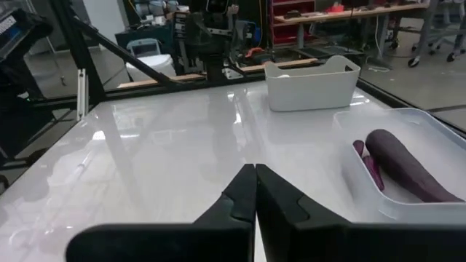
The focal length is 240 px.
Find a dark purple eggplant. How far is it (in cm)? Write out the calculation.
Location: (400, 164)
Edges: (400, 185), (420, 163)
Size in pixels = sqrt((420 - 400)**2 + (185 - 163)**2) = 30 px
Actual size ~ 3.4 cm
Distance = focal length * actual size / size in pixels = 240 * 3.4 / 30 = 27.2 cm
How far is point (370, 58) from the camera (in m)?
3.491
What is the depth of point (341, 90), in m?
0.487
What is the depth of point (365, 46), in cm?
355.2
